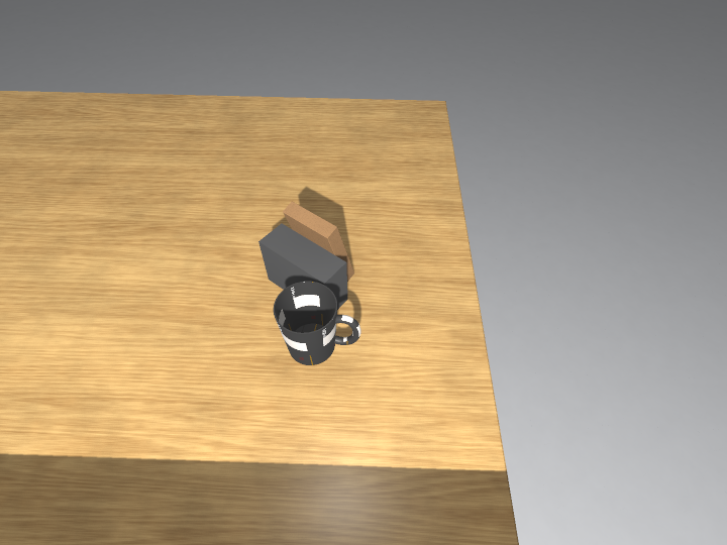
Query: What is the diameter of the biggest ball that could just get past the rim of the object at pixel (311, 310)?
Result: 6.8 centimetres.
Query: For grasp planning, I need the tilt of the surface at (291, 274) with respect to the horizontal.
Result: 90 deg.
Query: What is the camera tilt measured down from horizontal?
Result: 51 deg.
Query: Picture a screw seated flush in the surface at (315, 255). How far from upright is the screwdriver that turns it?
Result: 0 deg.
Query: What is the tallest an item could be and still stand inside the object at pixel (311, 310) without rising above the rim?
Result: 8.0 centimetres.
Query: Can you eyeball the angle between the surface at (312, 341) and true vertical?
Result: 4 deg.
